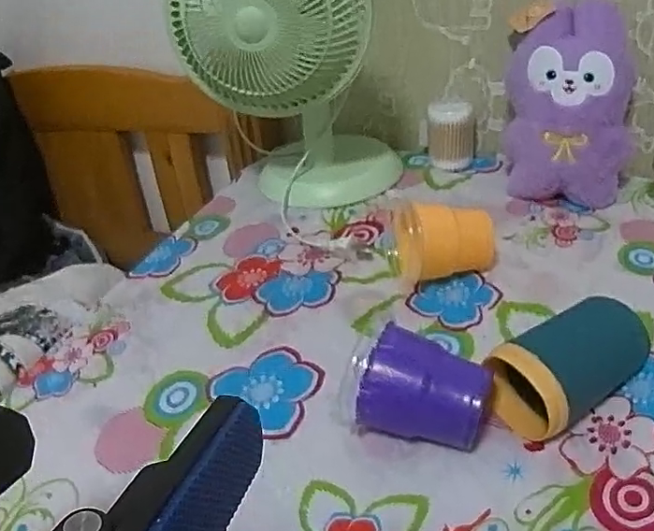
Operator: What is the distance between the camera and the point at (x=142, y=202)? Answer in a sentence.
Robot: Relative to the camera, the point at (x=142, y=202) sits at a depth of 1.000 metres.
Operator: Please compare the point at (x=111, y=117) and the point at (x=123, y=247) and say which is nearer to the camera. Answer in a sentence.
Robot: The nearer to the camera, of the point at (x=111, y=117) and the point at (x=123, y=247), is the point at (x=111, y=117).
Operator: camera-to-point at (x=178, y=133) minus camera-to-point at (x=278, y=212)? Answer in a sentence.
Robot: The camera's distance to the point at (x=178, y=133) is greater than its distance to the point at (x=278, y=212) by 0.210 metres.
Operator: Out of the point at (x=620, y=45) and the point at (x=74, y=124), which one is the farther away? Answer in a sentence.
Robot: In this photo, of the point at (x=620, y=45) and the point at (x=74, y=124), the more distant one is the point at (x=74, y=124).
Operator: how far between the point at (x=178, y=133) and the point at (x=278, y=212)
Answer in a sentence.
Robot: Measured point to point, the point at (x=178, y=133) and the point at (x=278, y=212) are 0.309 metres apart.
